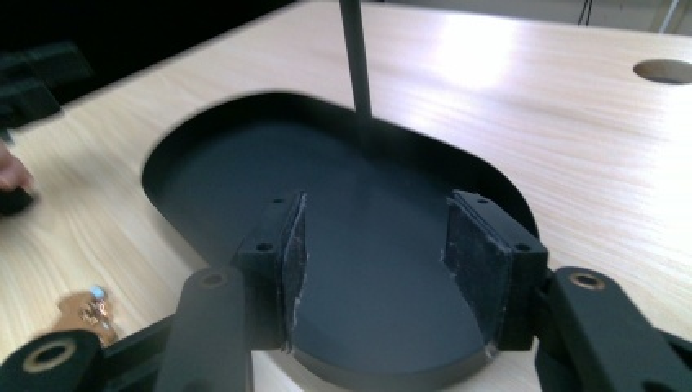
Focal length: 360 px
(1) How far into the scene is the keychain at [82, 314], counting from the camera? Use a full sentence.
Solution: In camera coordinates, the keychain at [82, 314] has a depth of 8.3 in.
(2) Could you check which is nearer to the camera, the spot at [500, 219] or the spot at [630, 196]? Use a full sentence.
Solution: In the depth comparison of the spot at [500, 219] and the spot at [630, 196], the closer one is the spot at [500, 219].
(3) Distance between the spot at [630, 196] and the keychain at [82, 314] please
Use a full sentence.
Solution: Taking depth into account, the spot at [630, 196] and the keychain at [82, 314] are 13.6 in apart.
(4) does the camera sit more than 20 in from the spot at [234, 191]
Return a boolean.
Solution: false
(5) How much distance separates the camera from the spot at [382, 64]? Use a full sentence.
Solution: The camera's distance to the spot at [382, 64] comes out to 16.1 in.
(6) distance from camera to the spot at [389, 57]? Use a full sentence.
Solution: The camera depth at the spot at [389, 57] is 16.4 in.
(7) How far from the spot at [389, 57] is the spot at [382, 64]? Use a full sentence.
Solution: The distance from the spot at [382, 64] to the spot at [389, 57] is 0.7 in.
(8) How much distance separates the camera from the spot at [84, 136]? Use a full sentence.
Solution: The camera depth at the spot at [84, 136] is 15.1 in.
